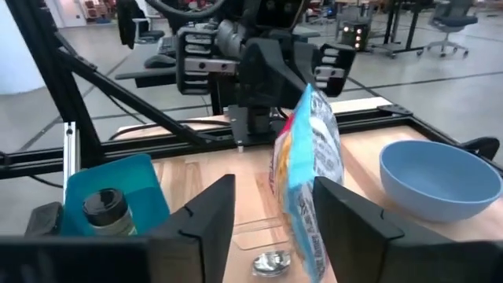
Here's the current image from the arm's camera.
The side offset from the fingertips to the Maruchan ramen packet works out to 18 millimeters to the right.
Measured at the fingertips, my distance to the metal spoon is 244 millimeters.
The Maruchan ramen packet sits 131 millimeters from the camera.
